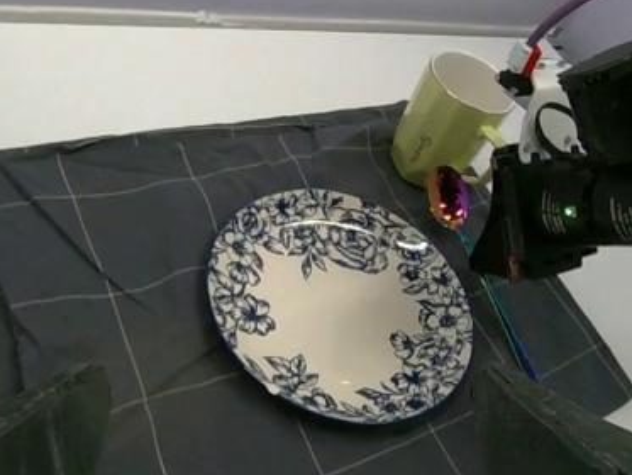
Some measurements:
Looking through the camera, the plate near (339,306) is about 51.8cm away.
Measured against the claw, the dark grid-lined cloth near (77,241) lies left.
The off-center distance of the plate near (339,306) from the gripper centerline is 2.5cm to the right.
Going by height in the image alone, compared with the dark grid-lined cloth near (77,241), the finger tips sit lower.
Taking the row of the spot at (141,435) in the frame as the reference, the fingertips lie above it.
